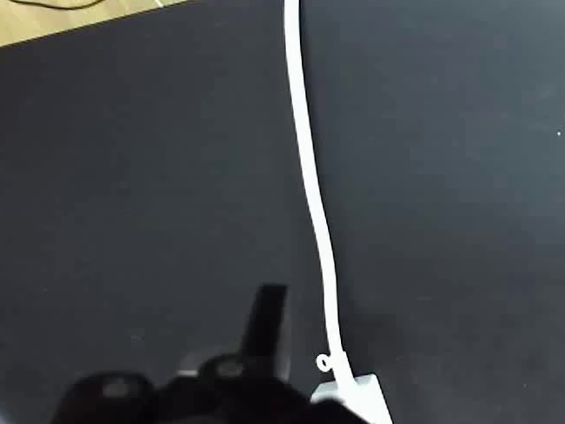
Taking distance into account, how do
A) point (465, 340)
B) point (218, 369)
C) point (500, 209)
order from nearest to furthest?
point (218, 369), point (500, 209), point (465, 340)

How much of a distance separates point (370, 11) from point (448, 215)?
0.473 ft

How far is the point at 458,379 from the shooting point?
0.46m

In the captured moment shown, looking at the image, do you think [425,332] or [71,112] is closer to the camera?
[425,332]

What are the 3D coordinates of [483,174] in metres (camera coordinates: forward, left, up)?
(0.416, -0.134, 0.025)

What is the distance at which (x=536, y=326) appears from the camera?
432mm

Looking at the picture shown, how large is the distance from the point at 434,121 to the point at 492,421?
0.23 m

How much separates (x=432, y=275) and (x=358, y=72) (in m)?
0.15

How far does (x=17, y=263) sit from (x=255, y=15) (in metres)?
0.30

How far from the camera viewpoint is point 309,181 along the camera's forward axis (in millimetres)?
448

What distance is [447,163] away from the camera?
1.387 feet

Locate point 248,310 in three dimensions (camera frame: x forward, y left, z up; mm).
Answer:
(504, 26, -77)

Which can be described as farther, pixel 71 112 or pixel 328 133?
pixel 71 112

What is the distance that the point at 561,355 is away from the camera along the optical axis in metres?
0.43

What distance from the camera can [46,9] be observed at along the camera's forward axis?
1527 mm

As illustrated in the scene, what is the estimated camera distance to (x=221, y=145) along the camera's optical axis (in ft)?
1.55

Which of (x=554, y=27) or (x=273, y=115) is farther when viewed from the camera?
(x=273, y=115)

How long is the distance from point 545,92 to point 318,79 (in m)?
0.15

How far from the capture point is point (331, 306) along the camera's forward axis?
0.46 m

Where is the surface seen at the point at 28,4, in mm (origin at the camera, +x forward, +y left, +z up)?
(1539, 570, 468)

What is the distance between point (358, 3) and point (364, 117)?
0.237 ft

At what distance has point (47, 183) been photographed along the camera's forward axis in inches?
21.01

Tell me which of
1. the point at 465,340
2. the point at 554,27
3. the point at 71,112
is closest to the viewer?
the point at 554,27
